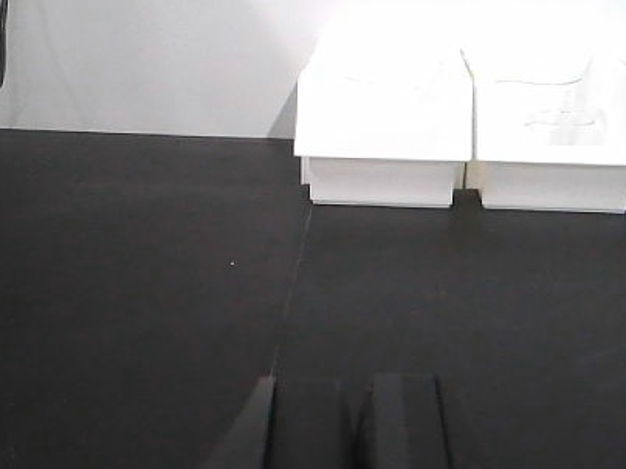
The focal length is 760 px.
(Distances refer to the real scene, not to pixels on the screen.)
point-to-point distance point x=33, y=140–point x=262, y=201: 325 mm
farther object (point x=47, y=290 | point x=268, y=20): point x=268, y=20
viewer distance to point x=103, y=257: 600 mm
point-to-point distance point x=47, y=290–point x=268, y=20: 421 mm
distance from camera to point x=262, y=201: 706 mm
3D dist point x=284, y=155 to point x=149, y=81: 182 mm
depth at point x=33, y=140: 878 mm
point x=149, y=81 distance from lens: 879 mm
